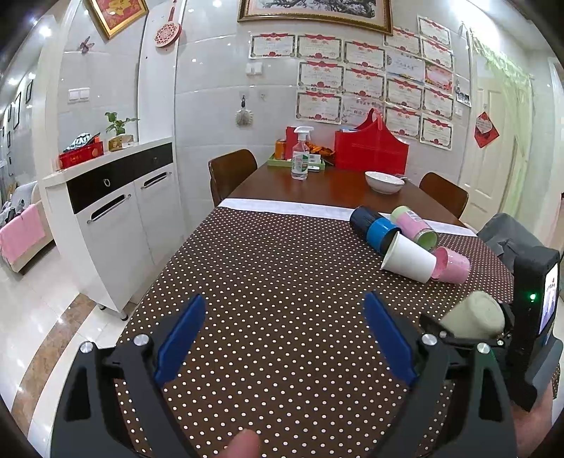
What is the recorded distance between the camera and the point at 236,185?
91.1 cm

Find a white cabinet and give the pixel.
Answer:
[105,211]

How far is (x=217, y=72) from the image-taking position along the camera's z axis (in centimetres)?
106.5

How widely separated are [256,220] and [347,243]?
0.722 ft

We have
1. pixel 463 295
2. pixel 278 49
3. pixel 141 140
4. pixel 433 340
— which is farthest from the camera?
pixel 141 140

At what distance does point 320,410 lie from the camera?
165 millimetres

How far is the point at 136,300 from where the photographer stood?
108.1cm

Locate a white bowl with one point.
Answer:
(384, 181)

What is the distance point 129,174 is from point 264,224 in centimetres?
96.9

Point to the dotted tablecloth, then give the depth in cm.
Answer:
[282,275], 35.1 cm

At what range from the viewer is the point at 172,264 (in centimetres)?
34.8

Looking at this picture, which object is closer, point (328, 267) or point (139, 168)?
point (328, 267)

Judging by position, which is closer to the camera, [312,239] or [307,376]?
[307,376]

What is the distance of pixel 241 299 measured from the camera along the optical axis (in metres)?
0.298

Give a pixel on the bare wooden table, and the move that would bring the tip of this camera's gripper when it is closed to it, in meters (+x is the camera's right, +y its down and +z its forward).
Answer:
[335, 190], offset (0.185, -0.198, 0.626)

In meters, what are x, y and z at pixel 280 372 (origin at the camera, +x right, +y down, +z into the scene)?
(-0.003, 0.150, 0.206)

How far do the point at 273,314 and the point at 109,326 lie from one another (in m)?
1.300

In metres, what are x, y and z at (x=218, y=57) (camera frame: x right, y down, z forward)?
(-0.428, -1.162, 1.009)

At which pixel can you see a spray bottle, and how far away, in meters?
[300,155], 0.818 meters

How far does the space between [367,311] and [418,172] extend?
1521 mm

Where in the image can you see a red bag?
(370, 148)

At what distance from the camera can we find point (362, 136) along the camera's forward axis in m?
1.022

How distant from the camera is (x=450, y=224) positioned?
58.8 cm
